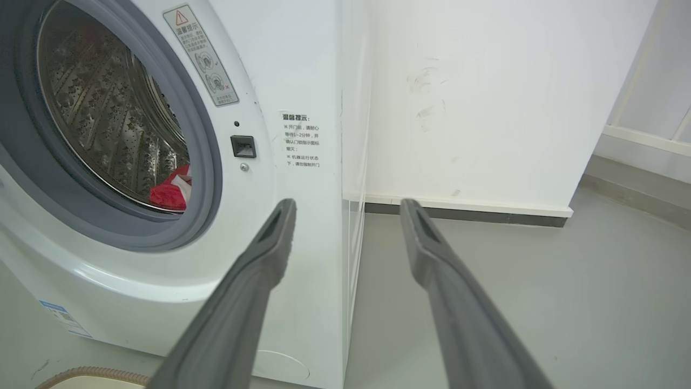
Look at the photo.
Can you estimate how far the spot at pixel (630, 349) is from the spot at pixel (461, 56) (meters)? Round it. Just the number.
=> 0.79
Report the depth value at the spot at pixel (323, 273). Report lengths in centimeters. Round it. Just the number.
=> 31
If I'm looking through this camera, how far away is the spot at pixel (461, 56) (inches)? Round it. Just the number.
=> 27
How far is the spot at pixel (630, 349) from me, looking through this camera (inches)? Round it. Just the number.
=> 21
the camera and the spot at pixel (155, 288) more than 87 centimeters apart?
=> no
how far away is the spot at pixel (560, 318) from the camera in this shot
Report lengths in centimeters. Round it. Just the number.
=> 61
